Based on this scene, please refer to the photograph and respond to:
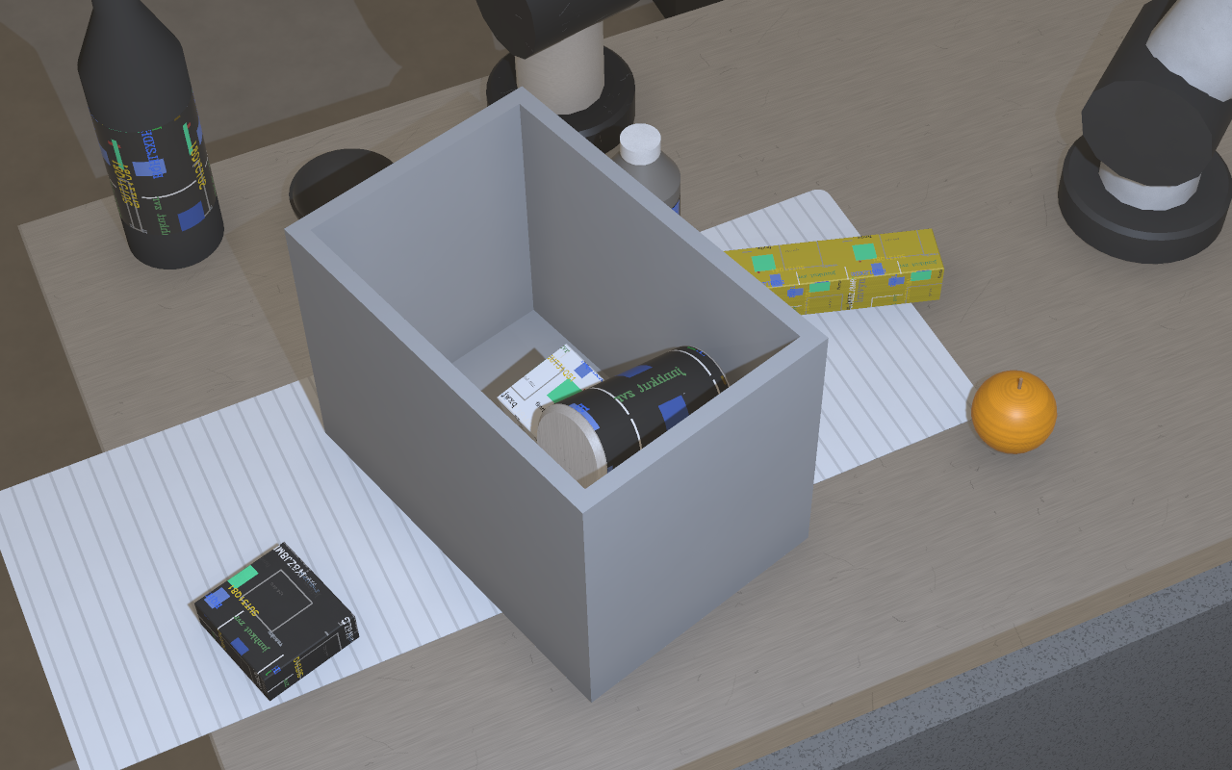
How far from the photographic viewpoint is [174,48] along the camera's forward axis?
1.517 metres

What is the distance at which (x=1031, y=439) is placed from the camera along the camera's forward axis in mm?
1492

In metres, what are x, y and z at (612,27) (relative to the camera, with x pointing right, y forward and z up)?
(-0.005, 2.903, 0.491)

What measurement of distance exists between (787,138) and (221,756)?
689 mm

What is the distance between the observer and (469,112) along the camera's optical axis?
5.745 ft

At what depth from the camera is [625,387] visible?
4.444 feet

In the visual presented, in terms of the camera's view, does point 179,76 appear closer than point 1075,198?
Yes

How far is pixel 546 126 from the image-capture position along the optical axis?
1429 mm

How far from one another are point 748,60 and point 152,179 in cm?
51.9

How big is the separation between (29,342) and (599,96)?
3.687 ft

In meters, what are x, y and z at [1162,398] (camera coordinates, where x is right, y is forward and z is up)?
(0.402, 1.555, -0.010)

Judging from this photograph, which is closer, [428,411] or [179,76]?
[428,411]

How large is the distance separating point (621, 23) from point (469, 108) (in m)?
1.191

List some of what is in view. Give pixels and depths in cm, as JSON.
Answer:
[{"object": "box", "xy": [849, 270], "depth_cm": 158.7}]

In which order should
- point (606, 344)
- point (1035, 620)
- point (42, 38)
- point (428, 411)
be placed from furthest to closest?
point (42, 38)
point (606, 344)
point (1035, 620)
point (428, 411)

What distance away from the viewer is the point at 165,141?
5.070 feet

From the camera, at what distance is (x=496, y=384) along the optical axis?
1568mm

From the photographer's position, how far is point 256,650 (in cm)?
139.9
